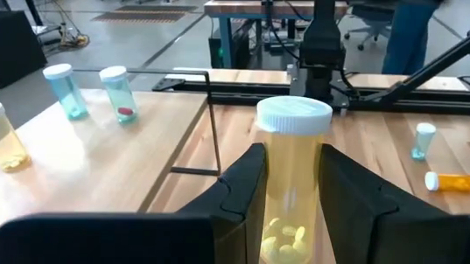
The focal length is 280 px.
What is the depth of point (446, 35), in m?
3.390
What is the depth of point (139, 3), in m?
5.042
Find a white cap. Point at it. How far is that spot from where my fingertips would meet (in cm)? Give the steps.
Where the fingertips would meet: pixel (296, 158), depth: about 11.0 cm
White cap: pixel (291, 114), depth: about 9.5 cm
Ahead = object depth - fingertip depth = 9.5 - 11.0 = -1.5 cm
Right of the fingertips: about -0.3 cm
Down from the fingertips: about -1.7 cm
Total distance = sqrt(ahead^2 + right^2 + down^2) = sqrt((-1.5)^2 + (-0.3)^2 + (-1.7)^2) = 2.3 cm
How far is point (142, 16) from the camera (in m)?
4.374
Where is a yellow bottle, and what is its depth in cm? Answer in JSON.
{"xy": [440, 182], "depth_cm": 40.4}
